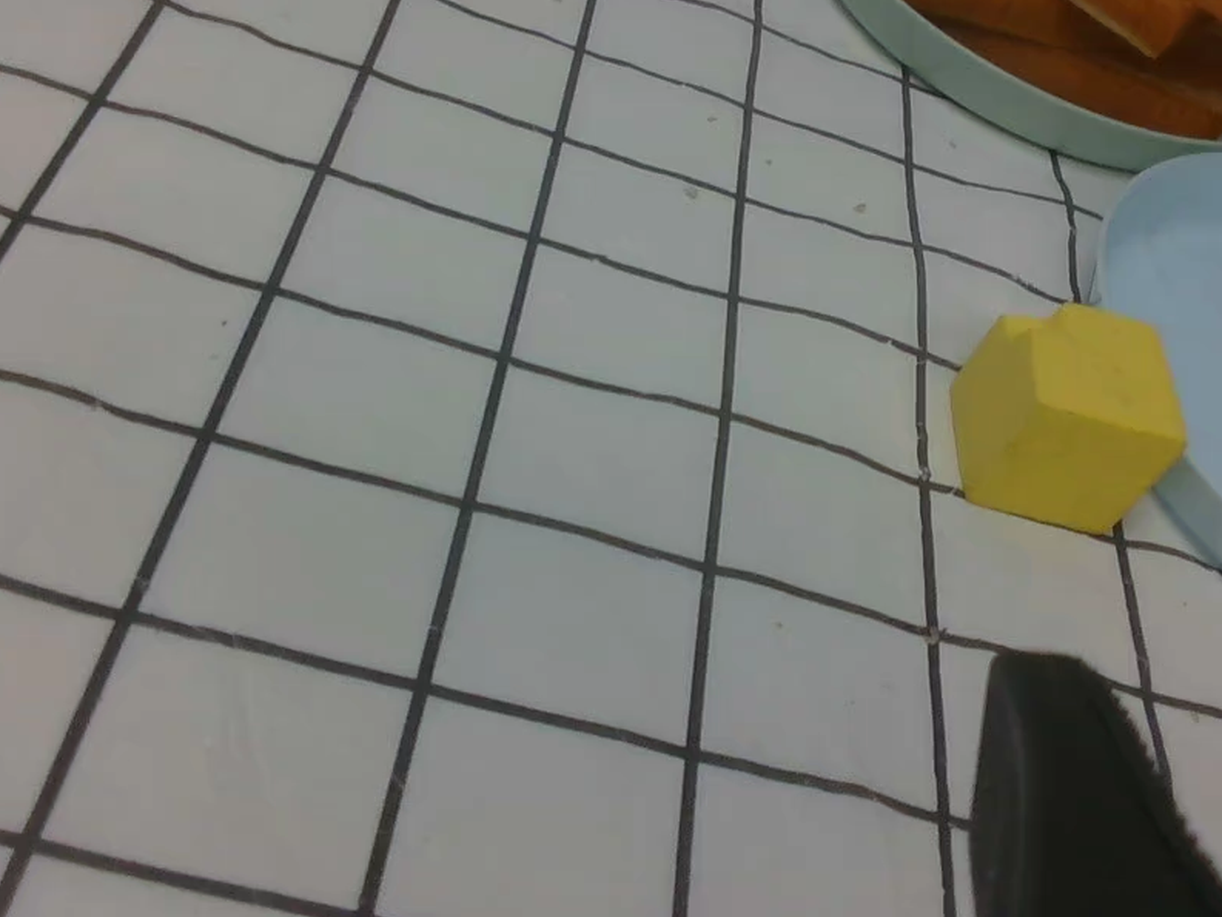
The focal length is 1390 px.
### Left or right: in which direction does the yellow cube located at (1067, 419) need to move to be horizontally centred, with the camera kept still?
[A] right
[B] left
B

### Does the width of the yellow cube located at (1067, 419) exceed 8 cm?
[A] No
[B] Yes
A

